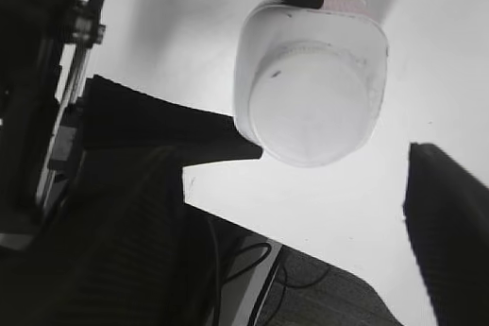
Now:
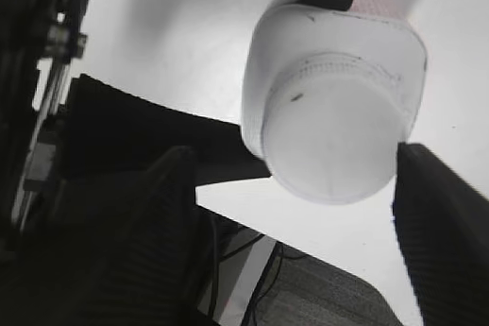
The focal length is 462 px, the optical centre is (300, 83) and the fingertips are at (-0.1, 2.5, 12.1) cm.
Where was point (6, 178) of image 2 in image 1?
[34, 153]
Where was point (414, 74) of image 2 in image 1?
[378, 59]
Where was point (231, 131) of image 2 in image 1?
[225, 121]
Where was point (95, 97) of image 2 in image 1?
[107, 94]
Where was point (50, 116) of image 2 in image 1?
[70, 105]
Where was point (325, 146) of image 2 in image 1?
[302, 116]
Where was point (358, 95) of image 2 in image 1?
[328, 72]
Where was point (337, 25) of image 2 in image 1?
[311, 20]
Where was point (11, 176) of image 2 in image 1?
[38, 153]
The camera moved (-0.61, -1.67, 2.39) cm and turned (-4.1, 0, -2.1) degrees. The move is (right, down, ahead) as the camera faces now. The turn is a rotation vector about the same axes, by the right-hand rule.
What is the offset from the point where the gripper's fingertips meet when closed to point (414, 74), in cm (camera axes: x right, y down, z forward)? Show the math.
Match in image 1: (378, 59)
Lens distortion: small
Without the rotation = (378, 59) rotated by (4.1, 0, 2.1) degrees = (380, 29)
Parallax in y = 29 - 74 = -45 px
Pixels from centre = 29 - 83 = -54 px
Depth = (focal length * move down - pixels from centre * move ahead) / parallax = (462 * (-1.67) - (-54) * 2.39) / (-45) = (-771.54 - (-129.06)) / (-45) = -642.48 / (-45) = 14.3 cm
Right of the camera = (x - centre x) * depth / focal length = (414 - 300) * 14.3 / 462 = 3.5 cm
Down from the camera = (y - centre y) * depth / focal length = (74 - 83) * 14.3 / 462 = -0.3 cm
From the fingertips = (right, down, depth) - fingertips = (3.5, -0.3, 14.3) - (-0.1, 2.5, 12.1) = (3.6, -2.8, 2.2) cm
Between the fingers? no
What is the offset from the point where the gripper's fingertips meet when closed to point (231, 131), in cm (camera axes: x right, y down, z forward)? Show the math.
Match in image 1: (225, 121)
Lens distortion: small
Without the rotation = (225, 121) rotated by (4.1, 0, 2.1) degrees = (224, 85)
Parallax in y = 85 - 131 = -46 px
Pixels from centre = 85 - 83 = 2 px
Depth = (focal length * move down - pixels from centre * move ahead) / parallax = (462 * (-1.67) - 2 * 2.39) / (-46) = (-771.54 - 4.78) / (-46) = -776.32 / (-46) = 16.9 cm
Right of the camera = (x - centre x) * depth / focal length = (231 - 300) * 16.9 / 462 = -2.5 cm
Down from the camera = (y - centre y) * depth / focal length = (131 - 83) * 16.9 / 462 = 1.8 cm
From the fingertips = (right, down, depth) - fingertips = (-2.5, 1.8, 16.9) - (-0.1, 2.5, 12.1) = (-2.4, -0.7, 4.8) cm
Between the fingers? no
